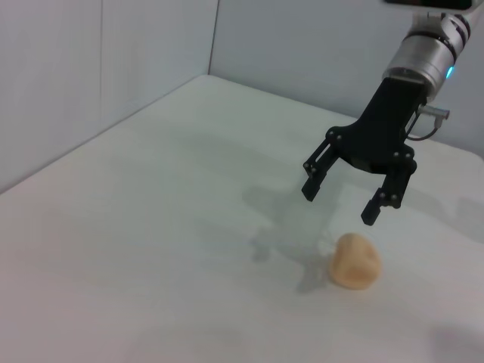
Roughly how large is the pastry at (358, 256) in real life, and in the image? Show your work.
Real size ≈ 6.0 cm
Endpoints: (347, 288), (365, 238)
Size in pixels = √((365 - 347)² + (288 - 238)²) = 53 px
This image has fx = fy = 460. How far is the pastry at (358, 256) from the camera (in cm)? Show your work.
Distance = focal length × real size / size in pixels = 460 × 6.0 / 53 = 52.1 cm
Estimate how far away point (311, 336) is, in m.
0.44
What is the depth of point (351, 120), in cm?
92.1
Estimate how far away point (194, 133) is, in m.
0.75
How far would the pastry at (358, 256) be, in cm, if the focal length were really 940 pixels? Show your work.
Distance = focal length × real size / size in pixels = 940 × 6.0 / 53 = 106.4 cm
